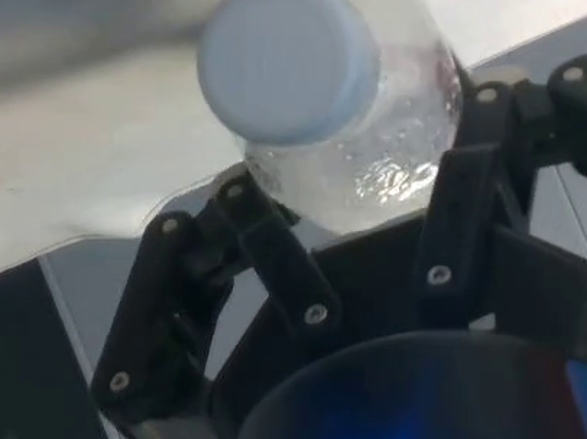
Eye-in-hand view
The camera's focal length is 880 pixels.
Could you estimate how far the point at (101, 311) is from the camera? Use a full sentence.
Relative to the camera, the point at (101, 311) sits at a depth of 4.6 feet.
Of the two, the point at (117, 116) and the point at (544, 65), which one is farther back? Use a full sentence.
Looking at the point at (117, 116) and the point at (544, 65), the one further back is the point at (544, 65).
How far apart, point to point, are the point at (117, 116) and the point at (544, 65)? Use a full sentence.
The distance from the point at (117, 116) to the point at (544, 65) is 3.3 feet.
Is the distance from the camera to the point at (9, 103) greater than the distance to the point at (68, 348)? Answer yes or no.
No
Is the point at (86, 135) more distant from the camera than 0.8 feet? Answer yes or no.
Yes
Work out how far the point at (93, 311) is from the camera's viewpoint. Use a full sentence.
In this image, the depth of the point at (93, 311) is roughly 4.6 feet.
